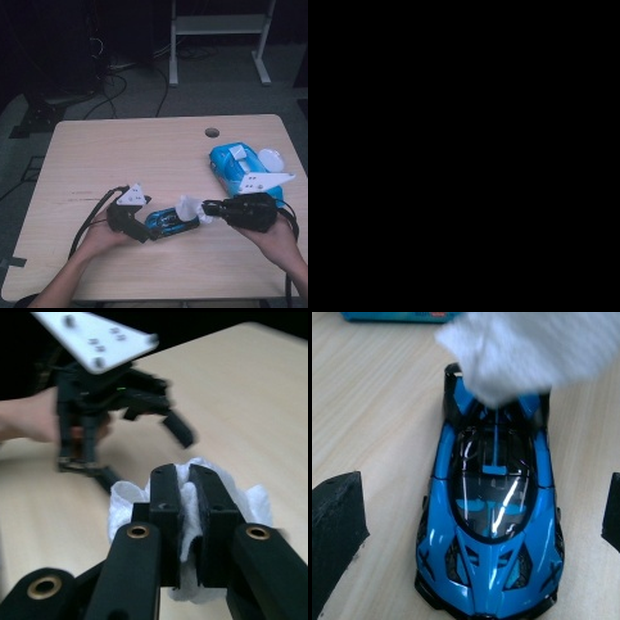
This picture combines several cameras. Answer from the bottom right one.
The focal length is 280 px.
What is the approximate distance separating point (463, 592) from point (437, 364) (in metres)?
0.18

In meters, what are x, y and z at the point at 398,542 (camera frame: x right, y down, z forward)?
(-0.036, 0.041, 0.149)

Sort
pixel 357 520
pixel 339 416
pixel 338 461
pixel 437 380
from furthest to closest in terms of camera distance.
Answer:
pixel 437 380
pixel 339 416
pixel 338 461
pixel 357 520

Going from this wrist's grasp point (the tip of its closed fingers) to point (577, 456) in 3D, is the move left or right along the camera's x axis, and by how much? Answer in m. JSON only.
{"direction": "right", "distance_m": 0.066}

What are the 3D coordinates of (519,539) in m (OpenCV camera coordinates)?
(0.024, 0.034, 0.129)

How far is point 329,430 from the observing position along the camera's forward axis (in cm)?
19.2

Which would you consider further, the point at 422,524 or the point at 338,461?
the point at 338,461

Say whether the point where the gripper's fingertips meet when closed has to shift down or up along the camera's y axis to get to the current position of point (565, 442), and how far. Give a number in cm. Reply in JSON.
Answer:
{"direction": "up", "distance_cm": 2.4}

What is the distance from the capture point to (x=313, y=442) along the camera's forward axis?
0.609ft

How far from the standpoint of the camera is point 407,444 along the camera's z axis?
0.19 metres

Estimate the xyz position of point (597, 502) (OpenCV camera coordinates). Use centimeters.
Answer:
(7.7, 2.1, 16.5)

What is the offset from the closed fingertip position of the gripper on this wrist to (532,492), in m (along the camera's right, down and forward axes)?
(0.026, 0.006, 0.027)

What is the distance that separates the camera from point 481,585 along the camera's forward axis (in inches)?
4.81

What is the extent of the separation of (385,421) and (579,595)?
0.16 meters

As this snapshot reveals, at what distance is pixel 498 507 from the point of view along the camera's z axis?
0.448 ft

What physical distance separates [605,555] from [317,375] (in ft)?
0.79

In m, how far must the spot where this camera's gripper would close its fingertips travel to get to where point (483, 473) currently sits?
0.03

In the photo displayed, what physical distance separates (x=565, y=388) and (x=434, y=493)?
0.477 feet

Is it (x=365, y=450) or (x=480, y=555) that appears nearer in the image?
(x=480, y=555)

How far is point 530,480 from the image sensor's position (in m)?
0.14

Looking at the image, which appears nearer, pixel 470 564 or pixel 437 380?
pixel 470 564

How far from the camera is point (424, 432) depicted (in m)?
0.19

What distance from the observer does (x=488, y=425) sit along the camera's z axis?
160mm

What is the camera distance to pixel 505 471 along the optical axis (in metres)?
0.14

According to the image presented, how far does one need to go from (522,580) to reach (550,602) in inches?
0.71

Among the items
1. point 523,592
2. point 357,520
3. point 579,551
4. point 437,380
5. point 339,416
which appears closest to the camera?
point 357,520

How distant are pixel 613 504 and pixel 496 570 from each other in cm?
5.9
